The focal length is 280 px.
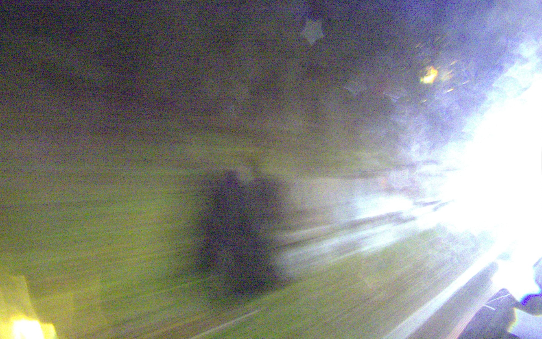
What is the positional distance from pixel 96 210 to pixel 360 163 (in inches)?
237

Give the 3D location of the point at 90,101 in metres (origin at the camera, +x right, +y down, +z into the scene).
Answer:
(-2.90, -1.02, 4.60)

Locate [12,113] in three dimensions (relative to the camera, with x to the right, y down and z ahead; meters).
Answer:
(-3.22, -0.64, 3.54)

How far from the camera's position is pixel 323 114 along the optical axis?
28.4ft

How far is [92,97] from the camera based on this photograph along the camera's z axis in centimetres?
465

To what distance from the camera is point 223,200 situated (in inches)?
169

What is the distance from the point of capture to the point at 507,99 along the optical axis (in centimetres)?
3960

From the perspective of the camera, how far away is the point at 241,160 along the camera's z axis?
5.29 m

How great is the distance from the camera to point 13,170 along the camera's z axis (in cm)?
314

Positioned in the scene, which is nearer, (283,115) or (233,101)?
(233,101)

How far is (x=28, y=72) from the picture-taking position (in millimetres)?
4226

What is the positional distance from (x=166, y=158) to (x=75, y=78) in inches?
78.0

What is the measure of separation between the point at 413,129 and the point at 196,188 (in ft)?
41.0

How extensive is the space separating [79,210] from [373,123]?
10.1 m

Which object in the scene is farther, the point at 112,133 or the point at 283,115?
the point at 283,115

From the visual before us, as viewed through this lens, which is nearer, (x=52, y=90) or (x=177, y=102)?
(x=52, y=90)

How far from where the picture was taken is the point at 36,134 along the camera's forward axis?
12.2ft

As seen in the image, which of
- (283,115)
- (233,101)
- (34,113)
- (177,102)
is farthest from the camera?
(283,115)

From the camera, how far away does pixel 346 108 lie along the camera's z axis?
9.46m

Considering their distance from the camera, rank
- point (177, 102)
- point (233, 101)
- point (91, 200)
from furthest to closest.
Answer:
1. point (233, 101)
2. point (177, 102)
3. point (91, 200)

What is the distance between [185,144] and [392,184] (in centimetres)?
358

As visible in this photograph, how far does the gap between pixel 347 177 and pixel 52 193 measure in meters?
3.59

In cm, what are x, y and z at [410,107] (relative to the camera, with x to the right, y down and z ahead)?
(678, -269, 1330)
